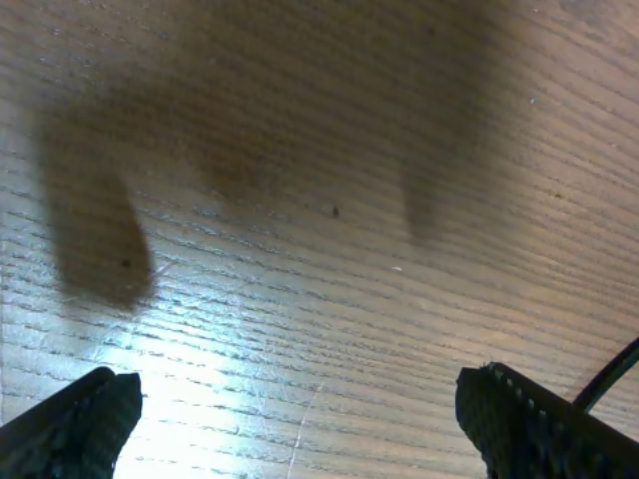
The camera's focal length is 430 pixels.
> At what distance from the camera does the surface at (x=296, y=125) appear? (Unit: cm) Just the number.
10.9
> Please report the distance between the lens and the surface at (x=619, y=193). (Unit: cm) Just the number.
14.6
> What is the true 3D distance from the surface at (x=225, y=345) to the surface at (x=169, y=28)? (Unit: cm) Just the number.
8.2
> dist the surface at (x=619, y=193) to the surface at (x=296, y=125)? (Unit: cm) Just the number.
11.2
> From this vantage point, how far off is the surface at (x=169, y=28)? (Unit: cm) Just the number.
9.5
